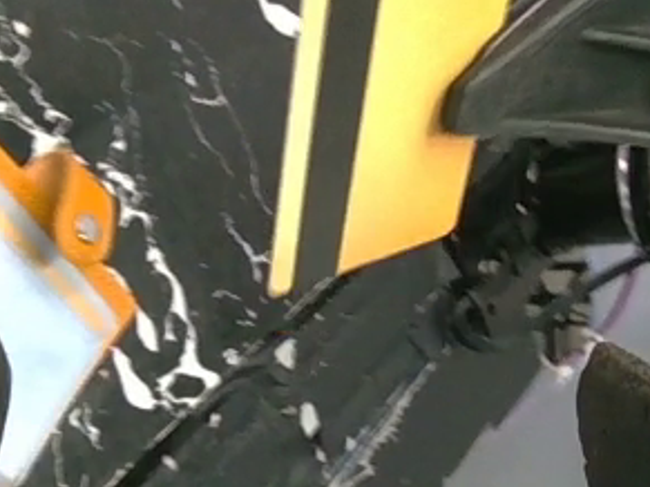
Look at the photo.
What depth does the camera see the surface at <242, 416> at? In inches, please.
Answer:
14.8 in or so.
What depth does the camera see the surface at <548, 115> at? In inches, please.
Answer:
8.5 in or so.
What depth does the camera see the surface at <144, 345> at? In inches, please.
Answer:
13.3 in or so.
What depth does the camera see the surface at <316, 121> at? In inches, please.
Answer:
7.2 in or so.
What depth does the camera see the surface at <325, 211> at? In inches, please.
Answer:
7.7 in or so.
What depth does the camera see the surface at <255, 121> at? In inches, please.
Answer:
15.3 in or so.
